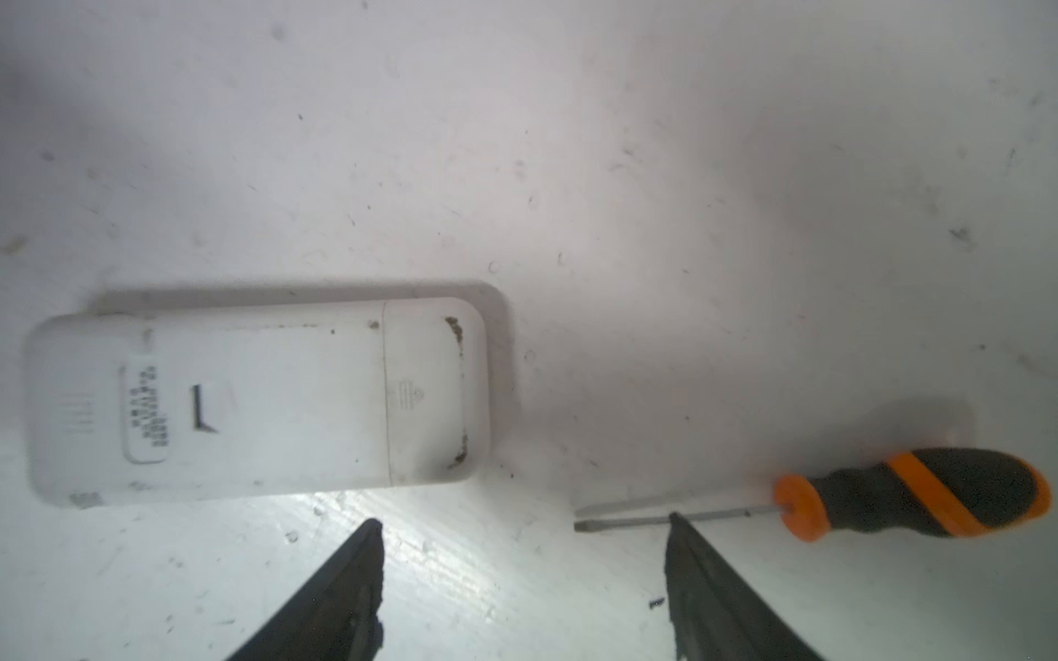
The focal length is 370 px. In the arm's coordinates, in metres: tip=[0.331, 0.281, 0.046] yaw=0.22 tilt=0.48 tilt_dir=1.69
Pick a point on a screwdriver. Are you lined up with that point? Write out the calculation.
Screwdriver: pixel (945, 492)
Going straight down, the gripper lands at: (518, 480)
Offset right in the picture ~ 0.135 m
Offset up in the picture ~ -0.001 m
Picture right, in the arm's axes = (cos(yaw), sin(yaw)) = (cos(0.22), sin(0.22)) = (0.976, 0.218)
Picture up, in the arm's axes = (-sin(yaw), cos(yaw)) = (-0.218, 0.976)
Move = offset right * picture right + offset up * picture up = 0.135 * (0.976, 0.218) + (-0.001) * (-0.218, 0.976) = (0.132, 0.028) m
New position = tip + move = (0.331, 0.281) + (0.132, 0.028) = (0.463, 0.309) m
Length of the move = sqrt(0.132**2 + 0.028**2) = 0.135 m
Lined up (within 0.02 m)? 0.135 >= 0.02, so no
